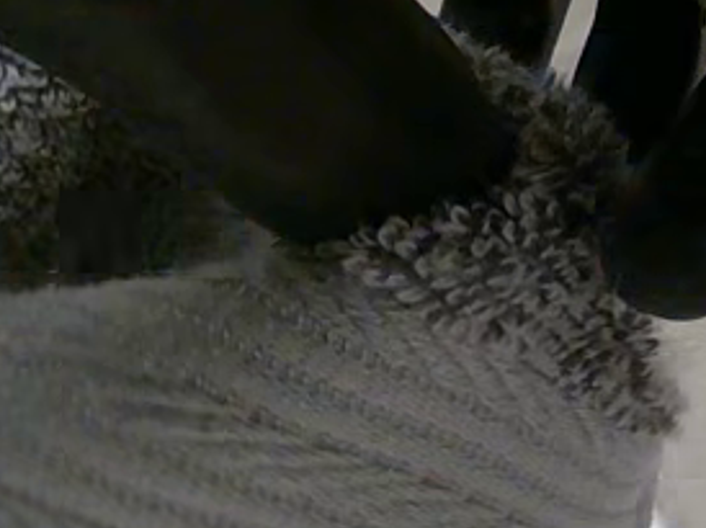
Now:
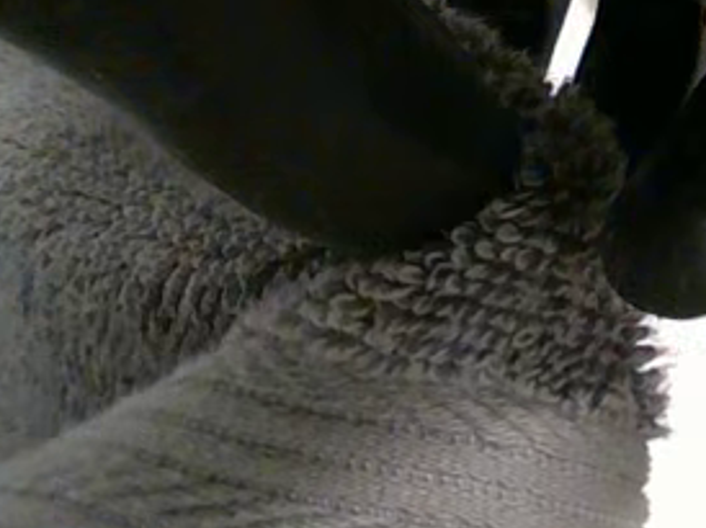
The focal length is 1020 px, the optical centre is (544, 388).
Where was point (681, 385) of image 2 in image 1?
hidden
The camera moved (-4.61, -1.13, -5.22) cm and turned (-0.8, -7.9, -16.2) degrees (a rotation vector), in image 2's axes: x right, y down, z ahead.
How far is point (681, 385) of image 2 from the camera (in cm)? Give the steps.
In image 1: hidden, so can't triangulate
Estimated depth ≈ 69.1 cm
